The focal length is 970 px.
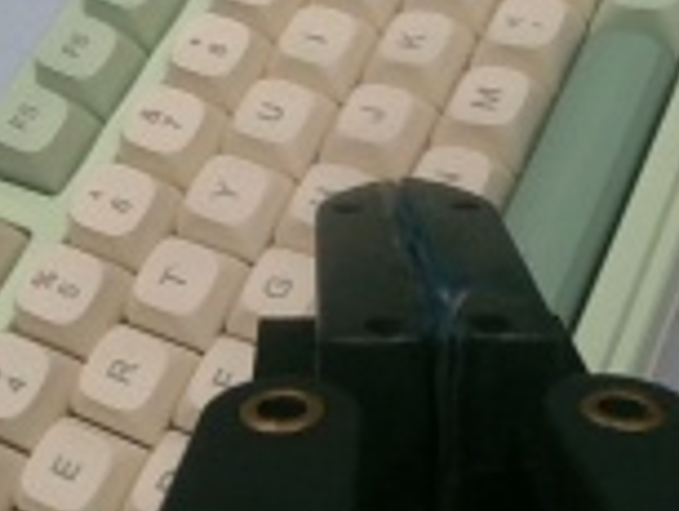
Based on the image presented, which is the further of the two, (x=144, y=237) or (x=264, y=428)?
(x=144, y=237)

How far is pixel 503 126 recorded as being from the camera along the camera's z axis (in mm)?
172

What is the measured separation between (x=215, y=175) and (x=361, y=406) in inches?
3.98

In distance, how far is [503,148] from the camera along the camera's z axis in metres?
0.173

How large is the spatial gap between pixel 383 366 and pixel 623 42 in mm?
113

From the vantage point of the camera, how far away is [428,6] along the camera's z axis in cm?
19.5

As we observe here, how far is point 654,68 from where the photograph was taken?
17.4cm

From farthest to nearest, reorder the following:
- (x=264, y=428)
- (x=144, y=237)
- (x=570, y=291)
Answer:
(x=144, y=237) > (x=570, y=291) > (x=264, y=428)

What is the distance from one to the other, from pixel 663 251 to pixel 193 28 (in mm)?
101

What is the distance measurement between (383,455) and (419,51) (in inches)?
4.49

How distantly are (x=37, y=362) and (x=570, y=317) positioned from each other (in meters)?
0.090

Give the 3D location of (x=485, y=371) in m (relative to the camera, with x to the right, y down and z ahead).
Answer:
(0.013, 0.010, 0.085)

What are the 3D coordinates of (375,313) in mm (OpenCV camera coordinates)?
(3, 6, 90)

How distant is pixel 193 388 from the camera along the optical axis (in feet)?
0.521

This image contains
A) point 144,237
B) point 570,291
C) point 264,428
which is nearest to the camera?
point 264,428

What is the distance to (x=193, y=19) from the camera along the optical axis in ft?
0.649

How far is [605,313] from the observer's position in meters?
0.157

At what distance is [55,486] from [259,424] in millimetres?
90

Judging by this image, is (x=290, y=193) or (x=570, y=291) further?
(x=290, y=193)

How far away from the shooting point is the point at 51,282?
17.2 cm

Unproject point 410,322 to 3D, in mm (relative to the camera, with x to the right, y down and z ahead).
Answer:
(7, 6, 89)

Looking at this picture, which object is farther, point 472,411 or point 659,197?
point 659,197

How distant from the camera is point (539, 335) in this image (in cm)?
8.5
